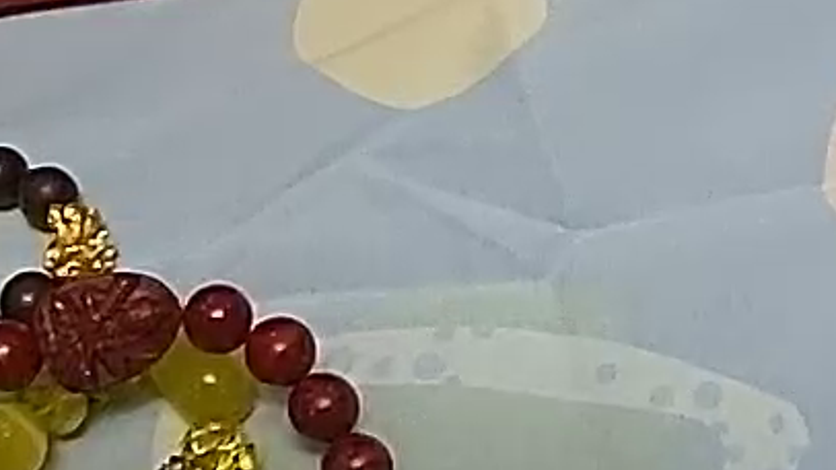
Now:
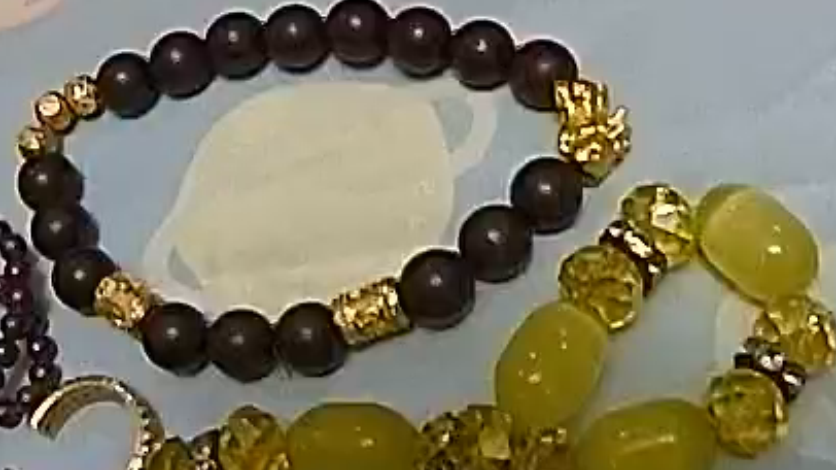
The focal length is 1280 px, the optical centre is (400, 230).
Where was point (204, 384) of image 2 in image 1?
out of view
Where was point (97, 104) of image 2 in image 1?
out of view
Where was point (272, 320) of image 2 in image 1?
out of view
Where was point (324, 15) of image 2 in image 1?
out of view
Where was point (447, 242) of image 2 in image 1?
out of view
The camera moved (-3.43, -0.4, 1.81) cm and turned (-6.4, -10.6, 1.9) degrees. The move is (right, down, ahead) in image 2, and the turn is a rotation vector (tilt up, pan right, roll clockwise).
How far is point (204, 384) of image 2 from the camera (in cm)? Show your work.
Match in image 1: out of view, so can't triangulate
Estimated depth ~ 14.8 cm
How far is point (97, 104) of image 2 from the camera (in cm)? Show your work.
Match in image 1: out of view, so can't triangulate
Estimated depth ~ 16.6 cm
